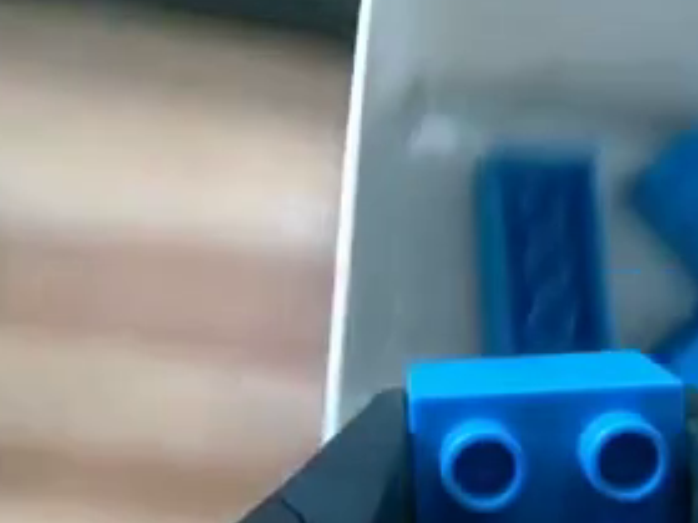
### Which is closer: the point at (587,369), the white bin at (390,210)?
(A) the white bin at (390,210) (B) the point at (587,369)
(B)

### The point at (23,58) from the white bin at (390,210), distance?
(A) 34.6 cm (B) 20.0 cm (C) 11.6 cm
(C)

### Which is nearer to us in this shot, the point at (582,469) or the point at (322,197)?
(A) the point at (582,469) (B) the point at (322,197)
(A)

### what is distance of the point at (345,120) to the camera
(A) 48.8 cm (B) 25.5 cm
(B)

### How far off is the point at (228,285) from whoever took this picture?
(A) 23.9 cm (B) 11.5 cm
(A)

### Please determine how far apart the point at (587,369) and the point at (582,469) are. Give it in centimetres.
1.3 cm

